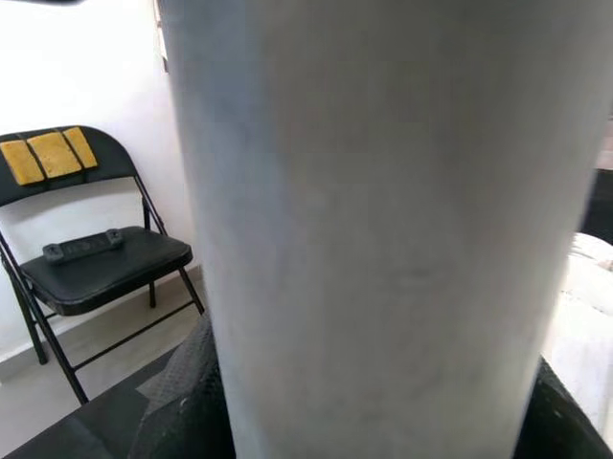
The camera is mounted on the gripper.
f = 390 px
Prompt: Camera-to-leg at (383,240) range in inches?
Response: 1.9 inches.

Prompt: What's the z-distance of the spot at pixel (422,18) from the camera in inches?
Response: 1.6 inches.

Prompt: What depth would a depth sensor at the camera report for the spot at pixel (420,340) in inches?
Response: 2.1 inches.

Prompt: Tell me which of the spot at pixel (531,134) and the spot at pixel (86,160) sits nearer to the lens.
Response: The spot at pixel (531,134).

